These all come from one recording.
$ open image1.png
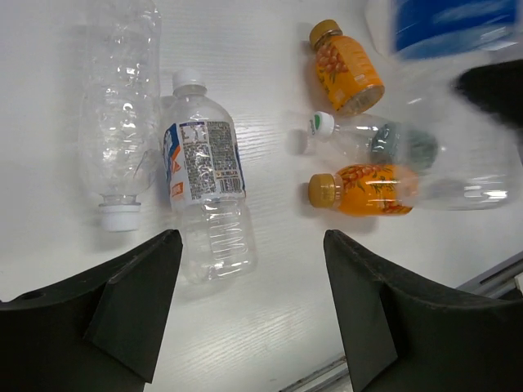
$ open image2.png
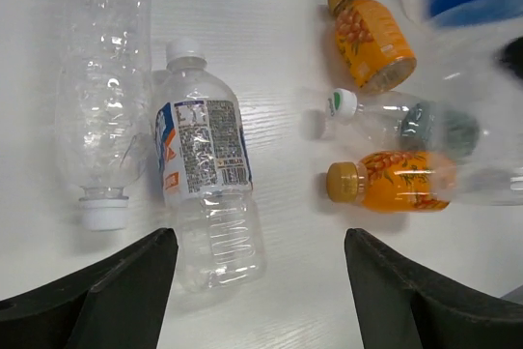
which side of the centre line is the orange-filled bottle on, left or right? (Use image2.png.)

right

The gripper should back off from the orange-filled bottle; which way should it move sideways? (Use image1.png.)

left

